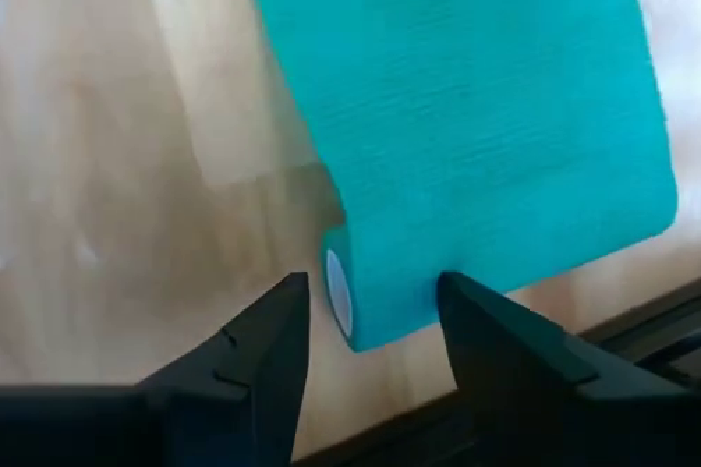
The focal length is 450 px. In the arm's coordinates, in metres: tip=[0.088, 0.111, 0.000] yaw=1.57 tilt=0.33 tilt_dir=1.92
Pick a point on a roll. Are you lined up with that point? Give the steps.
Roll: at (468, 69)
Spot straight below the gripper: (381, 289)
Offset right in the picture ≈ 0.024 m
Offset up in the picture ≈ 0.052 m
Picture right, in the arm's axes = (cos(yaw), sin(yaw)) = (cos(1.57), sin(1.57)) = (0.001, 1.000)
Picture up, in the arm's axes = (-sin(yaw), cos(yaw)) = (-1.000, 0.001)
Move = offset right × picture right + offset up × picture up = 0.024 × (0.001, 1.000) + 0.052 × (-1.000, 0.001) = (-0.052, 0.024) m
New position = tip + move = (0.088, 0.111) + (-0.052, 0.024) = (0.036, 0.135) m
Length of the move = √((-0.052)² + 0.024²) = 0.057 m
Lined up (within 0.02 m)? 0.057 ≥ 0.02, so no
